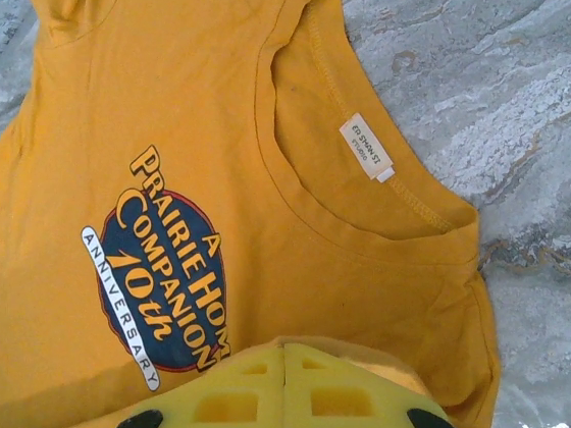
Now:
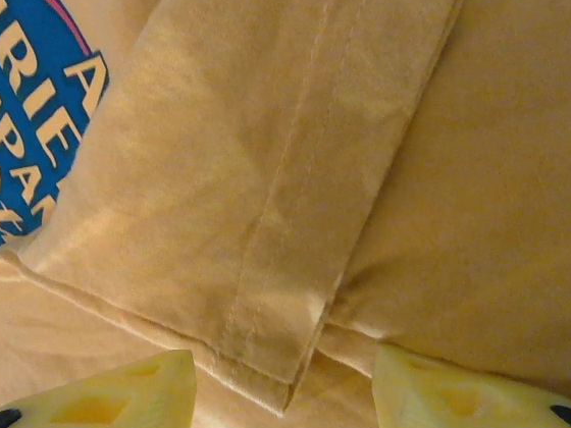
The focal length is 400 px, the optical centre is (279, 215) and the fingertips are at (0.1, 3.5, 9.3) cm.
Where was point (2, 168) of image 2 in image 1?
[156, 281]
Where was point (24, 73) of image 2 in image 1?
[182, 239]
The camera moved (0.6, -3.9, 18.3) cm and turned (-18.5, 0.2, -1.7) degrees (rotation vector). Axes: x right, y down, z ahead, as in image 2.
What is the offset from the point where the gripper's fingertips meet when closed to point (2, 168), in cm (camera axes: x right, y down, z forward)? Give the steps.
In image 1: (156, 281)
Lens distortion: small
Without the rotation = (156, 281) rotated by (18.5, -0.2, 1.7) degrees = (154, 147)
Shift in x = 154 - 2 = 152 px
Pixels from centre = 154 - 279 = -125 px
Depth = (focal length * move right - pixels from centre * move ahead) / shift = (400 * 0.6 - (-125) * 18.3) / 152 = (240 - (-2287.5)) / 152 = 2527.5 / 152 = 16.6 cm
Right of the camera ~ -11.7 cm
Down from the camera ~ -2.0 cm
Offset = (right, down, depth) - fingertips = (-11.7, -2.0, 16.6) - (0.1, 3.5, 9.3) = (-11.8, -5.5, 7.3) cm
Would the fingertips close on that exact spot? no
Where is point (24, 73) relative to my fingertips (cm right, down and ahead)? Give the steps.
In image 1: (182, 239)
Lens distortion: small
Without the rotation = (182, 239) rotated by (18.5, -0.2, 1.7) degrees = (178, 104)
Shift in x = 178 - 24 = 154 px
Pixels from centre = 178 - 279 = -101 px
Depth = (focal length * move right - pixels from centre * move ahead) / shift = (400 * 0.6 - (-101) * 18.3) / 154 = (240 - (-1848.3)) / 154 = 2088.3 / 154 = 13.6 cm
Right of the camera = (x - centre x) * depth / focal length = (24 - 279) * 13.6 / 400 = -8.7 cm
Down from the camera = (y - centre y) * depth / focal length = (73 - 215) * 13.6 / 400 = -4.8 cm
Offset = (right, down, depth) - fingertips = (-8.7, -4.8, 13.6) - (0.1, 3.5, 9.3) = (-8.8, -8.3, 4.3) cm
Would the fingertips close on that exact spot? no
